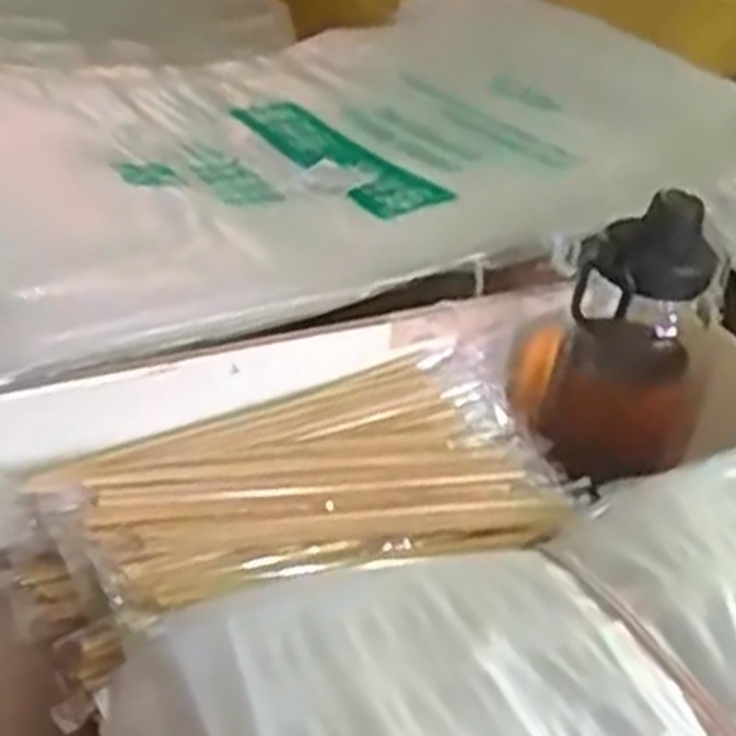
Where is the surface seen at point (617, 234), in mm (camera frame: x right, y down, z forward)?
(153, -82, 700)

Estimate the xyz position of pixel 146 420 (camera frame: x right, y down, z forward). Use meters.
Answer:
(-0.128, 0.030, 0.647)

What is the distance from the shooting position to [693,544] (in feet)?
1.924

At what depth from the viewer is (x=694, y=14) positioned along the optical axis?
1.245m

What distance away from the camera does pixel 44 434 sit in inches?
24.30

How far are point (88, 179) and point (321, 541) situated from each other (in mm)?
361

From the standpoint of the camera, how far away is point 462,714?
0.473m

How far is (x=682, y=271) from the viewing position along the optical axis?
0.669 metres

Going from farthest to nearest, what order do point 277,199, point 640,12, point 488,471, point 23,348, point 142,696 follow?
point 640,12 > point 277,199 > point 488,471 > point 23,348 > point 142,696

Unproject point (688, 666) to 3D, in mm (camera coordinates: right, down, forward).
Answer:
(144, 134, 517)

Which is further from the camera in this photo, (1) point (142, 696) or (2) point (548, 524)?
(2) point (548, 524)

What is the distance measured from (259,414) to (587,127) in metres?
0.399

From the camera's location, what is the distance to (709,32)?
4.091 ft

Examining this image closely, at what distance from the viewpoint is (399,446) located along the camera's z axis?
657 mm

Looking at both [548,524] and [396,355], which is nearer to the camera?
[548,524]

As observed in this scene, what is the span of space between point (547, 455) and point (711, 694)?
0.691 ft

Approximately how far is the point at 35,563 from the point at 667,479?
0.356m

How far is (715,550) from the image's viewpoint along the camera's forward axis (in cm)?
58.1

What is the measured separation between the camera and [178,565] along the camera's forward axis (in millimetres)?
565

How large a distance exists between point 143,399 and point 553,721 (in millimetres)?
291

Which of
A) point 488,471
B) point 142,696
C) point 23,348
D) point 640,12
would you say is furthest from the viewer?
point 640,12

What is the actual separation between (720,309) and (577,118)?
0.209 metres

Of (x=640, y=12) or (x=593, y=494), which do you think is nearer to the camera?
(x=593, y=494)
